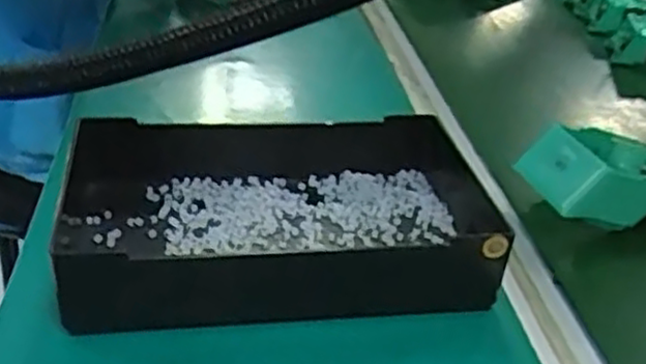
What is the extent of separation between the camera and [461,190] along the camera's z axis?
0.537 meters

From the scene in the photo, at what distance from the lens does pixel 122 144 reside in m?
0.531

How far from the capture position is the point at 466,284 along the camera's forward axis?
0.442 meters

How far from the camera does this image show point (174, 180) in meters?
0.534

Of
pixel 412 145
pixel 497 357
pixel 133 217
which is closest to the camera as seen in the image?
pixel 497 357

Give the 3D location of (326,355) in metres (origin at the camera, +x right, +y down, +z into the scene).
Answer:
(0.002, 0.097, 0.421)

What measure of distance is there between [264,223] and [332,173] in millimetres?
80

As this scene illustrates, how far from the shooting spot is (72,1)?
0.887m

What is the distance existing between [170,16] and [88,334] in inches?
21.83

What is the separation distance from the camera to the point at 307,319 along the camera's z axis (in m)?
0.438

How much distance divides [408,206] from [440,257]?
0.111m

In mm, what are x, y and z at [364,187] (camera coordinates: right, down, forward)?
(31, 4, 554)

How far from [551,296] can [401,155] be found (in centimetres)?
14.7

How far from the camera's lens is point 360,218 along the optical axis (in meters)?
0.522

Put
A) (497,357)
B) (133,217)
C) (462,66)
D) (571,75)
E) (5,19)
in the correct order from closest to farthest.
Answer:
1. (497,357)
2. (133,217)
3. (5,19)
4. (571,75)
5. (462,66)

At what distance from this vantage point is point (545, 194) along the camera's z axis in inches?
23.41

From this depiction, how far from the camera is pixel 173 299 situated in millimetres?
413

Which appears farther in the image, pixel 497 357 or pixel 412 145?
pixel 412 145

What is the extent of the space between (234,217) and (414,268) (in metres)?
0.143

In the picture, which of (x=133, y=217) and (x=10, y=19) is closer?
(x=133, y=217)

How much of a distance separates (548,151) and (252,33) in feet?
1.533

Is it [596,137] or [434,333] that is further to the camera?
[596,137]

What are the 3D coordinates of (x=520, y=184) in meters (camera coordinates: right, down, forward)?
(0.156, 0.002, 0.599)
